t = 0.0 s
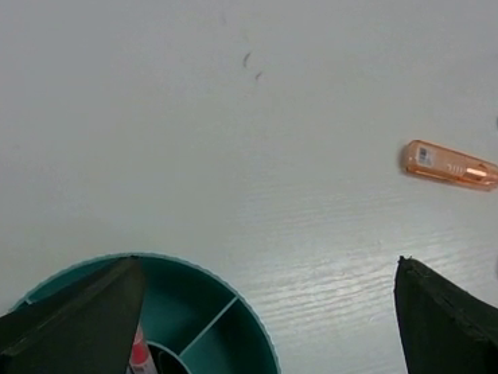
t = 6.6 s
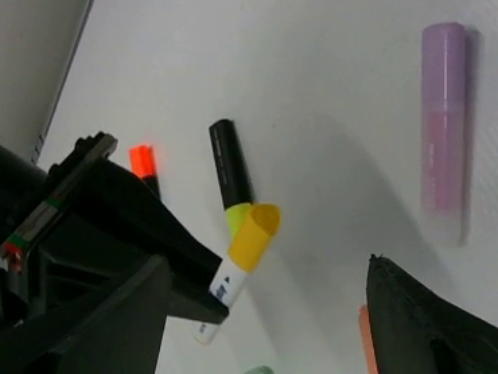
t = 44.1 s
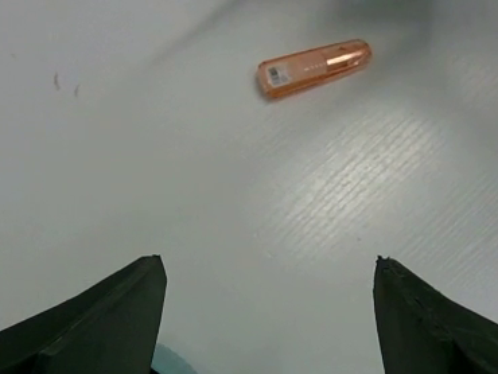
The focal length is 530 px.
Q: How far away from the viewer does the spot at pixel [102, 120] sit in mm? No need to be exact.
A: 386
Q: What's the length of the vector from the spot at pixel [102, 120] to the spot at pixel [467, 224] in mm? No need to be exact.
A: 271
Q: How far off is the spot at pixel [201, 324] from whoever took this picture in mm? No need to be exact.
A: 356
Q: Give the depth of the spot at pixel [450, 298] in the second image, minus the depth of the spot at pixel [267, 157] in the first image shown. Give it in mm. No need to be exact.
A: -108
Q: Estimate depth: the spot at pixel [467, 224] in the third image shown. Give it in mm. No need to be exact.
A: 365
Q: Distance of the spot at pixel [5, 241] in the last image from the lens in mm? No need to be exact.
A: 370
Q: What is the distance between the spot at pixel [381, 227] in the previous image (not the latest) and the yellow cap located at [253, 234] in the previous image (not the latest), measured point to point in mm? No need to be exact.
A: 160
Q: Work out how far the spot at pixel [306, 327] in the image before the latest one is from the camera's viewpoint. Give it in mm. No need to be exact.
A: 386
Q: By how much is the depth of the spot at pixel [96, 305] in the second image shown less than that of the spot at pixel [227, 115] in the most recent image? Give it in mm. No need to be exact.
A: 278
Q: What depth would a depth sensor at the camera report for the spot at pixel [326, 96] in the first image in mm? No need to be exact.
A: 422
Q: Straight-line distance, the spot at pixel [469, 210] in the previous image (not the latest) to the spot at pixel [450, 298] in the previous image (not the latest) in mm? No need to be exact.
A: 52
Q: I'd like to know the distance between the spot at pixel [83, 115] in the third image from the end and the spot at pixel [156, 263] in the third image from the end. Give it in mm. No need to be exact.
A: 155
